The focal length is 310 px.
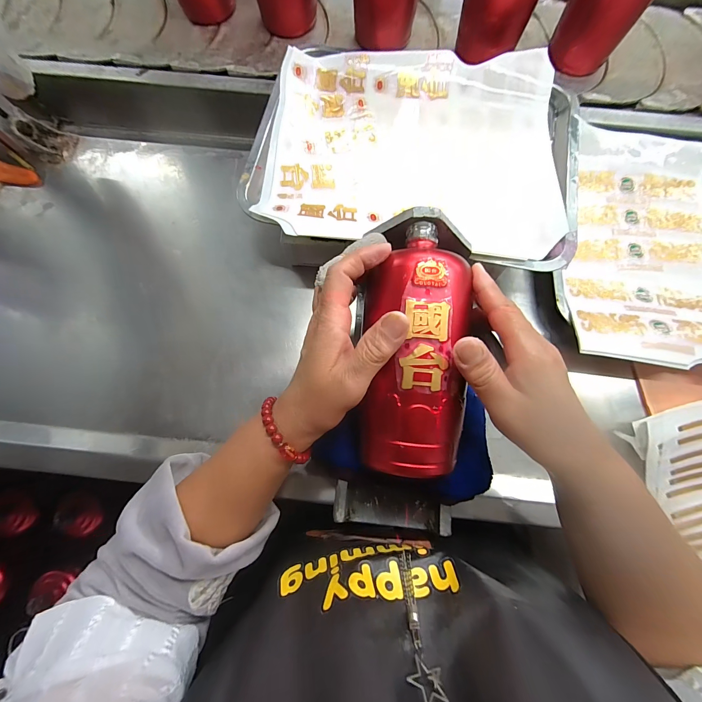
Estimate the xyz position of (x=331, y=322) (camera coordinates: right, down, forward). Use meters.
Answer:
(-0.013, -0.019, 0.212)

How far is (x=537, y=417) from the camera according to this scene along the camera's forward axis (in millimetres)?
192

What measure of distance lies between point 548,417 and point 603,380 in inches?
8.57

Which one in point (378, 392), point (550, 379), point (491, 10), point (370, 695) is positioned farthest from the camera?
point (491, 10)

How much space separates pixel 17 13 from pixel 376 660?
0.862 m

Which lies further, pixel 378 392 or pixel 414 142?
pixel 414 142

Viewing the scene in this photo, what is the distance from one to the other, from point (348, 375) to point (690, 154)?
21.41 inches

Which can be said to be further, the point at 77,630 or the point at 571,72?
the point at 571,72

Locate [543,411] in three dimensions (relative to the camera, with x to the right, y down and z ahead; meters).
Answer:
(0.118, 0.037, 0.192)

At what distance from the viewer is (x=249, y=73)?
414 millimetres

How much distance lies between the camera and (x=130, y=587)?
214 millimetres

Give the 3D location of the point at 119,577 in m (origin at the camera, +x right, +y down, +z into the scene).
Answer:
(-0.160, 0.157, 0.217)

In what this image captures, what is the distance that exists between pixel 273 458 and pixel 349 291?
5.19 inches

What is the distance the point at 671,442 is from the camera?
306 millimetres

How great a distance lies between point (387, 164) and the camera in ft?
1.193

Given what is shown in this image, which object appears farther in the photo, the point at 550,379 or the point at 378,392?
the point at 378,392

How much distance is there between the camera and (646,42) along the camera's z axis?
0.438m

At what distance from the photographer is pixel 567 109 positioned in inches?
14.25

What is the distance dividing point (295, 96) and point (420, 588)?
49.4 cm

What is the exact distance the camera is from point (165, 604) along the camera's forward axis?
0.217 meters

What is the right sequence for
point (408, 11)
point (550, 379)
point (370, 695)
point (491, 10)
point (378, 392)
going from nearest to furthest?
1. point (370, 695)
2. point (550, 379)
3. point (378, 392)
4. point (491, 10)
5. point (408, 11)

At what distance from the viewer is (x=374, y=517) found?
0.958 ft

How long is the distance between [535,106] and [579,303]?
0.788ft
